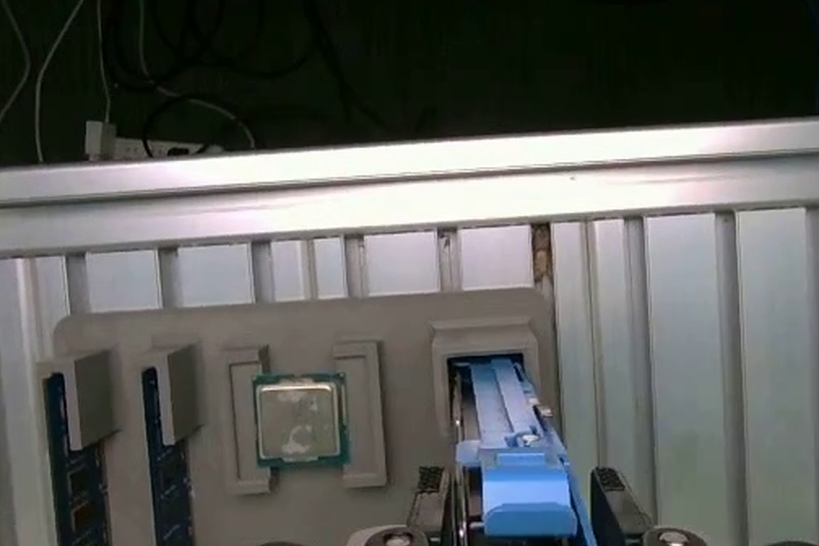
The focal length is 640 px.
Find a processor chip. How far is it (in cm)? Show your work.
Location: (301, 420)
Edge pixels: (255, 422), (344, 419)
Size in pixels = √((344 - 255)² + (422 - 419)²) = 89 px
Actual size ≈ 3.6 cm
Depth = focal length × actual size / size in pixels = 640 × 3.6 / 89 = 25.9 cm
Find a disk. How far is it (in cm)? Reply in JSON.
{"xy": [522, 499], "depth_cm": 11.9}
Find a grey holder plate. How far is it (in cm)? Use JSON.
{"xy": [215, 330], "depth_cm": 26.5}
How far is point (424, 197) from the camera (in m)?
0.274
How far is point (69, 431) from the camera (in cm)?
24.6
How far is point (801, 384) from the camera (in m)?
0.280
